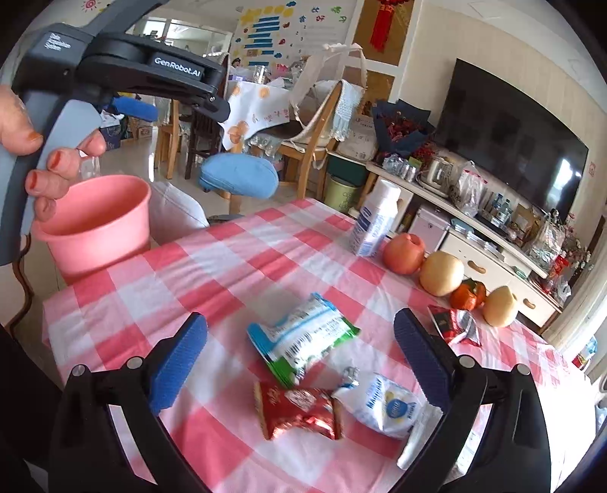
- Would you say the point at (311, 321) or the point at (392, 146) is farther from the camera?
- The point at (392, 146)
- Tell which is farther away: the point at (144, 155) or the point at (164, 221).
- The point at (144, 155)
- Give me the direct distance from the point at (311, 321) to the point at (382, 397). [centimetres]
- 10.3 cm
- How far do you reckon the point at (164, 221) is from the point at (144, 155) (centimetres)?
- 240.3 cm
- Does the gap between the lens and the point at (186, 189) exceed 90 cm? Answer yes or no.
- Yes
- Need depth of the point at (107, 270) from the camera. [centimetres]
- 22.5 cm
